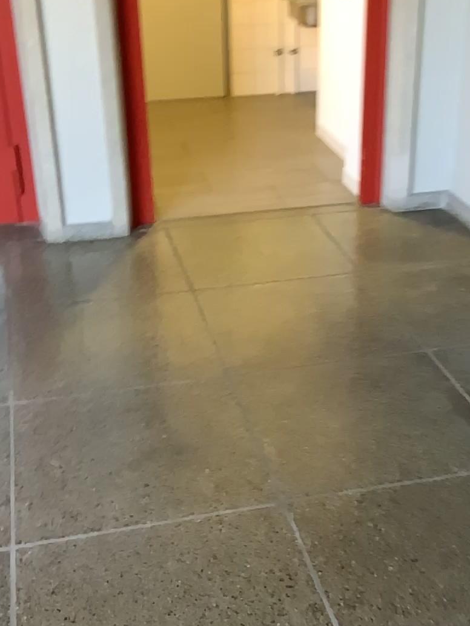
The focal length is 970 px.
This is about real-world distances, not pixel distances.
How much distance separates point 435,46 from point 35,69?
172cm

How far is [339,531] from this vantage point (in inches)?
92.5

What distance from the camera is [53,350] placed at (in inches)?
128

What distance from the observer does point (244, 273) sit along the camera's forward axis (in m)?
3.81

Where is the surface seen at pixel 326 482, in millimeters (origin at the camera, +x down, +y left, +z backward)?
(447, -241, -2539)

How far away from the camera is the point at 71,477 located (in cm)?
259

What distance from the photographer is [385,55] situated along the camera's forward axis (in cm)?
419

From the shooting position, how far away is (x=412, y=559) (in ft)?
7.37

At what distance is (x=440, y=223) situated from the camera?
4.27m

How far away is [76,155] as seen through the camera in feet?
13.4

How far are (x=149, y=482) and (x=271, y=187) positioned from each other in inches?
96.6

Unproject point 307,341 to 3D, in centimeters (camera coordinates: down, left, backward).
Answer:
(10, -25, -327)

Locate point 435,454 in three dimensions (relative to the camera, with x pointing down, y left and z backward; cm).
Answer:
(39, -55, -263)

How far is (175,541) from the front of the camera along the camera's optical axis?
2345mm
